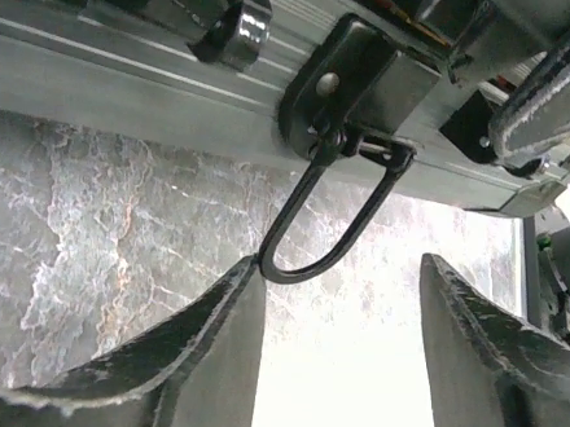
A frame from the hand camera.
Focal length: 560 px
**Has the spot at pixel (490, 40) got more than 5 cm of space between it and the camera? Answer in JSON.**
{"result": true}

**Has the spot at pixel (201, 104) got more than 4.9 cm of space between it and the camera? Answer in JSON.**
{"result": true}

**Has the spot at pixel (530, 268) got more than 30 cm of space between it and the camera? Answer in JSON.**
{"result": true}

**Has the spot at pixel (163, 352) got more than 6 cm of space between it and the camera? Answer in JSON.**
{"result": true}

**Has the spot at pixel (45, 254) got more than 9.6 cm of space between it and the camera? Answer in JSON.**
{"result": true}

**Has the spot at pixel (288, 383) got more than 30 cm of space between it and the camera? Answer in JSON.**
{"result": false}

